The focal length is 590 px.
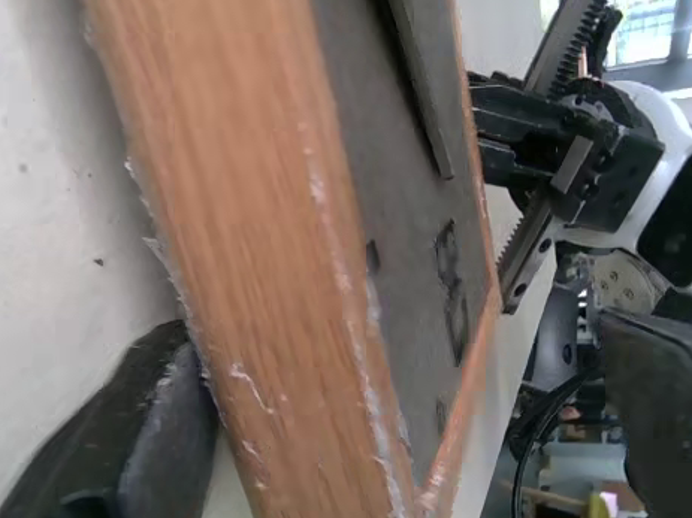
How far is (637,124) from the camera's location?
0.195m

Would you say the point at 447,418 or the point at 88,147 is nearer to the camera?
the point at 88,147

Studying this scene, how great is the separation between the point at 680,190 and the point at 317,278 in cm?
16.7

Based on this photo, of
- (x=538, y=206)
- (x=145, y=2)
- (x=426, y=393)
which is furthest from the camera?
(x=538, y=206)

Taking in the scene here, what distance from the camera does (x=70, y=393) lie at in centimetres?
7.8

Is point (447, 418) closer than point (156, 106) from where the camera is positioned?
No

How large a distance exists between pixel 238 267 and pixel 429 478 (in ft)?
0.171

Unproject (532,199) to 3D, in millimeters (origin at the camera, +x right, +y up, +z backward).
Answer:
(66, 21, -206)

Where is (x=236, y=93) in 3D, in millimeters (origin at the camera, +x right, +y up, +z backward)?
(-13, 20, -71)

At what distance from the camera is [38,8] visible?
0.254 ft

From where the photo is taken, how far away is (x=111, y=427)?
68mm

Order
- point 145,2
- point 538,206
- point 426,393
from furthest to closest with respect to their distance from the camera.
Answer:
point 538,206
point 426,393
point 145,2

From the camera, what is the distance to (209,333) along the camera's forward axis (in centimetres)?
8.0

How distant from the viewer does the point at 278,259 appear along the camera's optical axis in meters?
0.076

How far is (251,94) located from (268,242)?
0.059 ft

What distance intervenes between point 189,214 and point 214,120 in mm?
13

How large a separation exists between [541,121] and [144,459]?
0.163 m

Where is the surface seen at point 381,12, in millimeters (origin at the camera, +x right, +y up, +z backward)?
(6, 41, -100)

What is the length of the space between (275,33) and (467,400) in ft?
0.313

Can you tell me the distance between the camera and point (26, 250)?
0.075 m

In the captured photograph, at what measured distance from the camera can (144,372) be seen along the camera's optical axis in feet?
0.251

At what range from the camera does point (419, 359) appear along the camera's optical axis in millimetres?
102

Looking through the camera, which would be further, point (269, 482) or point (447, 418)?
point (447, 418)
